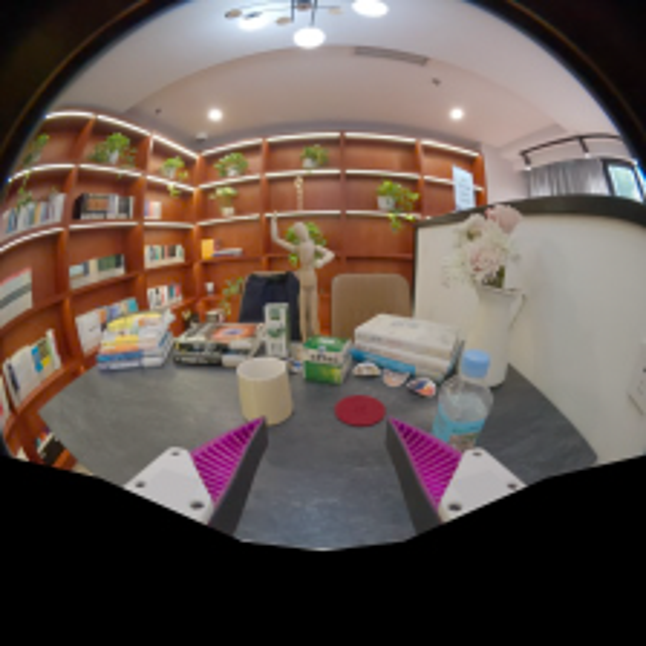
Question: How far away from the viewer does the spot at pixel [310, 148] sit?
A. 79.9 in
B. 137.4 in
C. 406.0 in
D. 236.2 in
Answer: A

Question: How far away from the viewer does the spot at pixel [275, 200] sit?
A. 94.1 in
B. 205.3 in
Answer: A

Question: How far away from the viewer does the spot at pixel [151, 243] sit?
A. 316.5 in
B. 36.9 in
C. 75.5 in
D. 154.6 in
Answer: C

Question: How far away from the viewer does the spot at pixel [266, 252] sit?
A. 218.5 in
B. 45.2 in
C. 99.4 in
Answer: C

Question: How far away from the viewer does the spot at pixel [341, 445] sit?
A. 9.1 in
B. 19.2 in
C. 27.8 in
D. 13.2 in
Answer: D

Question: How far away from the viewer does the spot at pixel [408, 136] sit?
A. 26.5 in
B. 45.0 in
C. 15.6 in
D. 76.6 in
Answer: D

